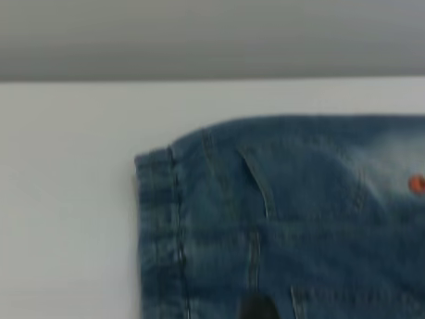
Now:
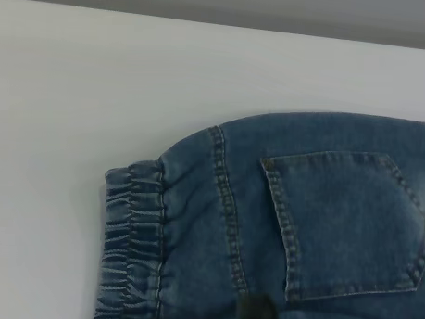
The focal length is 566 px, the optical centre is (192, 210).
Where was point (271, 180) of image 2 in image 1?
[247, 157]
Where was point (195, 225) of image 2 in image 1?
[198, 184]
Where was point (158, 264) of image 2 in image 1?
[176, 206]
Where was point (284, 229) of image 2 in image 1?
[260, 184]
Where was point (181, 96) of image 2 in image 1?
[178, 122]
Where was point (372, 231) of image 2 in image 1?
[322, 179]
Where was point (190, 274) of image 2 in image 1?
[198, 210]
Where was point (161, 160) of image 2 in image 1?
[170, 148]
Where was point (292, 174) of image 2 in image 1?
[260, 153]
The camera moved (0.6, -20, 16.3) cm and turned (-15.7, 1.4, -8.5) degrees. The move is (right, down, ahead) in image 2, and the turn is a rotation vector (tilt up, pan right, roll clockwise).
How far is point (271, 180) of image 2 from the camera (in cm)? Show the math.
Same point in image 1: (247, 157)
Lens distortion: small
With the camera's turn undone = (247, 157) rotated by (15.7, -1.4, 8.5) degrees = (256, 2)
Shift in y = 2 - 180 = -178 px
Pixels from centre = 2 - 210 = -208 px
Depth = (focal length * move down - pixels from centre * move ahead) / shift = (566 * (-20) - (-208) * 16.3) / (-178) = (-11320 - (-3390.4)) / (-178) = -7929.6 / (-178) = 44.5 cm
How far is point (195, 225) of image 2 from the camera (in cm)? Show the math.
Same point in image 1: (198, 184)
Lens distortion: small
With the camera's turn undone = (198, 184) rotated by (15.7, -1.4, 8.5) degrees = (200, 23)
Shift in y = 23 - 225 = -202 px
Pixels from centre = 23 - 210 = -187 px
Depth = (focal length * move down - pixels from centre * move ahead) / shift = (566 * (-20) - (-187) * 16.3) / (-202) = (-11320 - (-3048.1)) / (-202) = -8271.9 / (-202) = 40.9 cm
